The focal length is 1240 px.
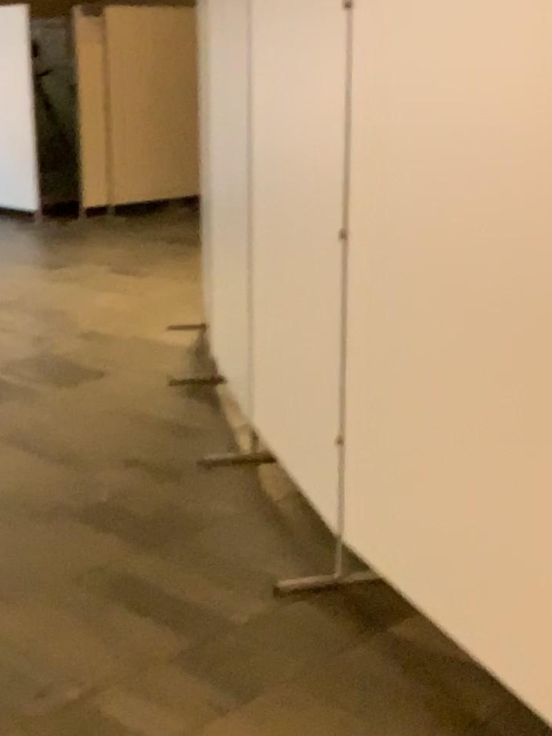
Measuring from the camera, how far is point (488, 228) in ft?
8.94

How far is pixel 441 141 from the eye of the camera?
288cm

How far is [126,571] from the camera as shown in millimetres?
3762

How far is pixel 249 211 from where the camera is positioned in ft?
13.9

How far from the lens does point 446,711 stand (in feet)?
9.77

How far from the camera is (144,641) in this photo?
3.31 meters

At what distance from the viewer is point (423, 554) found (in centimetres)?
319

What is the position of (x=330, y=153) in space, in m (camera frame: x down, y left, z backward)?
(-0.62, -0.16, -3.66)

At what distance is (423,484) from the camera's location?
3136mm

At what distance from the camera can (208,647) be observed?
3284 mm

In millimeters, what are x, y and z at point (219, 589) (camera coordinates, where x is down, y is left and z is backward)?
(653, 165, -3651)
